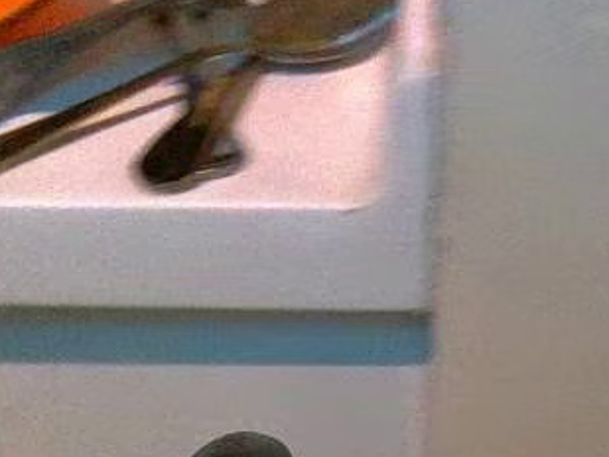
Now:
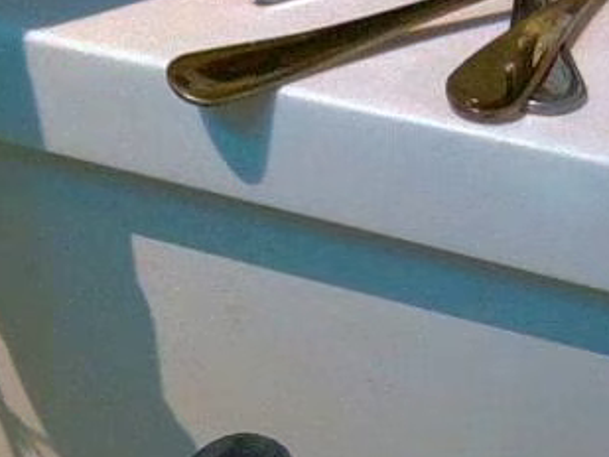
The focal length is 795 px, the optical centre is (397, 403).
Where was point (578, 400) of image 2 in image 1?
[328, 409]
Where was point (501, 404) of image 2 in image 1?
[268, 430]
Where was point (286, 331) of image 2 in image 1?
[62, 414]
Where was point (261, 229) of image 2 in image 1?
[8, 326]
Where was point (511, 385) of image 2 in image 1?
[270, 410]
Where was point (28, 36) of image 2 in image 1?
out of view
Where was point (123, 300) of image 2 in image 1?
out of view
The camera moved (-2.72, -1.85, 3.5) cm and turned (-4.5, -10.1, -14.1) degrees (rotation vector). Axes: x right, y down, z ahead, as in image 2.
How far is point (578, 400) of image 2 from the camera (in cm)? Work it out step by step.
Same point in image 1: (328, 409)
Lens distortion: small
With the camera's turn undone = (328, 409) rotated by (4.5, 10.1, 14.1) degrees = (475, 347)
Disparity in x = 475 - 578 = -103 px
Pixels from centre = 475 - 397 = 78 px
Depth = (focal length * move right - pixels from centre * move ahead) / disparity = (795 * (-2.72) - 78 * 3.5) / (-103) = (-2162.4 - 273) / (-103) = -2435.4 / (-103) = 23.6 cm
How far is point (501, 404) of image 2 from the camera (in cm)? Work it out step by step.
Same point in image 1: (268, 430)
Lens distortion: small
With the camera's turn undone = (268, 430) rotated by (4.5, 10.1, 14.1) degrees = (413, 353)
Disparity in x = 413 - 501 = -88 px
Pixels from centre = 413 - 397 = 16 px
Depth = (focal length * move right - pixels from centre * move ahead) / disparity = (795 * (-2.72) - 16 * 3.5) / (-88) = (-2162.4 - 56) / (-88) = -2218.4 / (-88) = 25.2 cm
